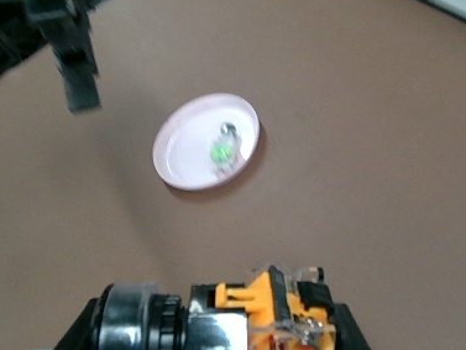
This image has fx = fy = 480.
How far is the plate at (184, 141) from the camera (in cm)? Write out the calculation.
True size ≈ 18.6 cm
Opposite edges: (156, 167), (256, 117)
Size in the image = √((256 − 156)² + (167 − 117)²) = 112 px
Distance from the camera = focal length × true size ÷ size in the image = 480 × 18.6 ÷ 112 = 79.7 cm
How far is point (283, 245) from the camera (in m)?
0.650
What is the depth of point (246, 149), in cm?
76.2
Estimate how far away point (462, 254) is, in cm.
56.3
